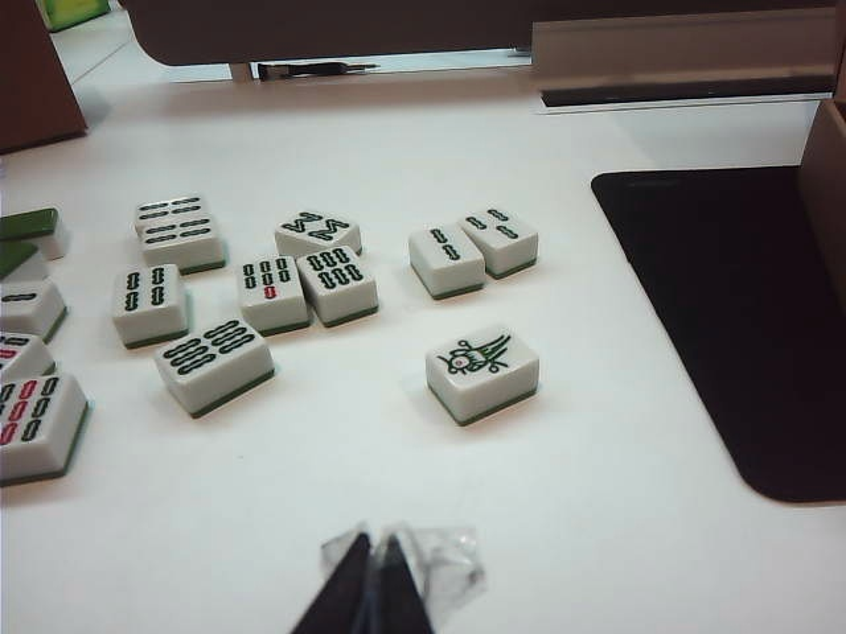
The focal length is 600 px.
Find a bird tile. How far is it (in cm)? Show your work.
Location: (483, 374)
Edge pixels: (434, 393), (532, 350)
Apparent span = √((532 - 434)² + (393 - 350)²) = 107 px
Real span ≈ 4.8 cm
Distance from the camera = focal length · real span / apparent span = 600 · 4.8 / 107 = 26.9 cm
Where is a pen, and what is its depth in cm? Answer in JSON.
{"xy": [319, 68], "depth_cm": 68.9}
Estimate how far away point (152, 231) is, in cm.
37.2
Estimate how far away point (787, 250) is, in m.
0.364
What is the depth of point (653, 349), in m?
0.302
